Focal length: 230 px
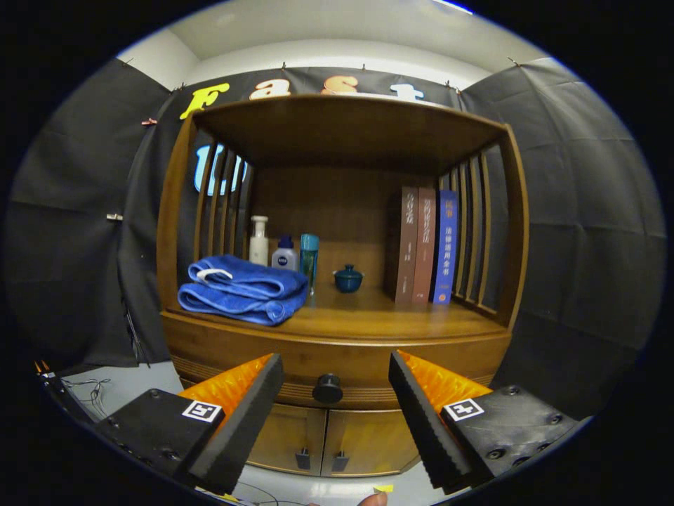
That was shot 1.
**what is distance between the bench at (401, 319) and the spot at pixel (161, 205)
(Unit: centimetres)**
42.0 centimeters

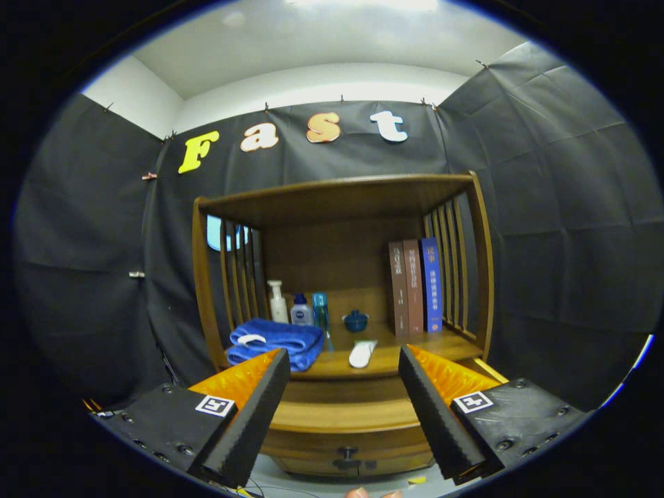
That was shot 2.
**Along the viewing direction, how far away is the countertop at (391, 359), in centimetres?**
38.1 centimeters

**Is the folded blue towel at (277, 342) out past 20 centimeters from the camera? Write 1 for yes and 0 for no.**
1

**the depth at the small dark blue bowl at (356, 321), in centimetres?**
56.1 centimeters

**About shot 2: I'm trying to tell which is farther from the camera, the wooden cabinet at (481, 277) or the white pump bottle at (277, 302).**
The white pump bottle

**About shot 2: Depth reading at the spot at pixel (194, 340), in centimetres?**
99.9 centimeters

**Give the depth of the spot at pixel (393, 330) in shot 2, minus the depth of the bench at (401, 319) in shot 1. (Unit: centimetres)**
20.0 centimeters

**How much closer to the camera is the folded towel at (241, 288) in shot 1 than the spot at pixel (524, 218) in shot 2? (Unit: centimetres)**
33.8 centimeters

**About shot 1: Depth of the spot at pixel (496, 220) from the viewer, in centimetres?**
78.5 centimeters

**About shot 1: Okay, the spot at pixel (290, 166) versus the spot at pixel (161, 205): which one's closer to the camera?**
The spot at pixel (161, 205)

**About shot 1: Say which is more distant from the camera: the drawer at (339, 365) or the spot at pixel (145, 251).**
The spot at pixel (145, 251)

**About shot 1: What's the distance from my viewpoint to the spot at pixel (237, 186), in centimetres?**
50.6 centimeters

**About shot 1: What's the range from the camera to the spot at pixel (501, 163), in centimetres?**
75.0 centimeters

